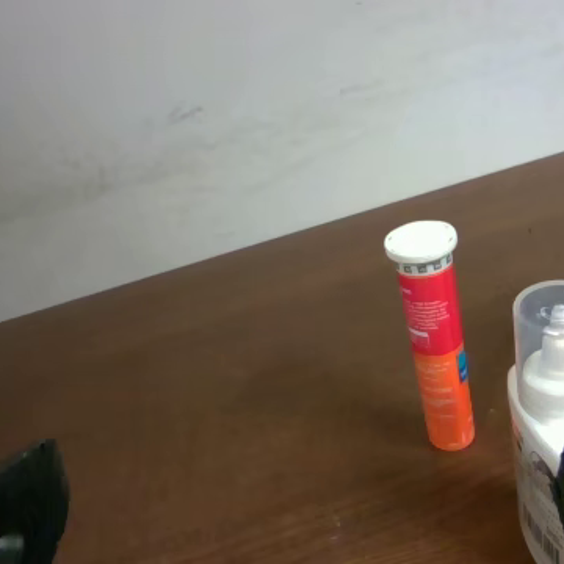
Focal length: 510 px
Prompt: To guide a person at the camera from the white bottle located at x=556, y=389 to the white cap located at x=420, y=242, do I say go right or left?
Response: left

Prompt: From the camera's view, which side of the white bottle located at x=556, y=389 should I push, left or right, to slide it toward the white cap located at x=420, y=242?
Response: right

